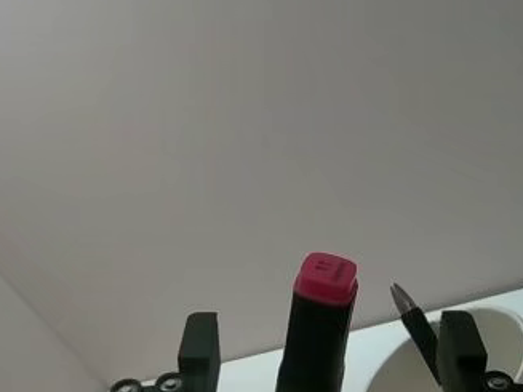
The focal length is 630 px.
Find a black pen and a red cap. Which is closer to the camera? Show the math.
Black pen: pixel (411, 319), depth ≈ 31.8 cm
Red cap: pixel (327, 279), depth ≈ 14.5 cm
Compare the depths: 14.5 < 31.8
Answer: red cap
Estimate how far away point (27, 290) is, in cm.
95.4
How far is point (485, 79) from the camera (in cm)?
42.6
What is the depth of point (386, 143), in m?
0.494
